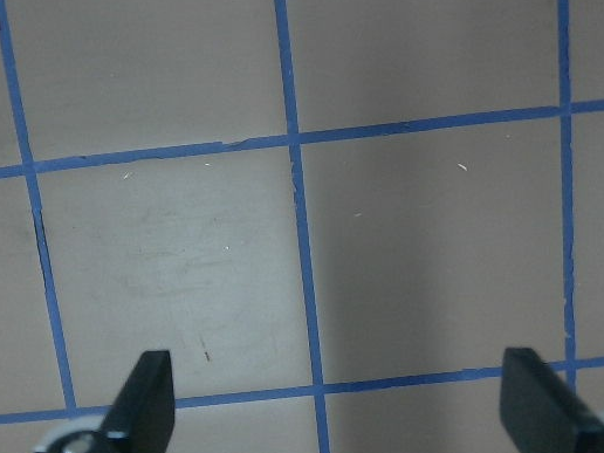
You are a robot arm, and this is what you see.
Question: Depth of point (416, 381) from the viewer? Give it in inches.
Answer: 20

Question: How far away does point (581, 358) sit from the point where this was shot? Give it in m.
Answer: 0.51

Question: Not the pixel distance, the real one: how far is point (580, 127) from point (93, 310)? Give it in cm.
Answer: 47

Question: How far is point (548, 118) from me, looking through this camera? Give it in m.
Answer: 0.48

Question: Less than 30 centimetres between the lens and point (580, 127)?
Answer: no

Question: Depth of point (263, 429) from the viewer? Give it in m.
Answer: 0.52

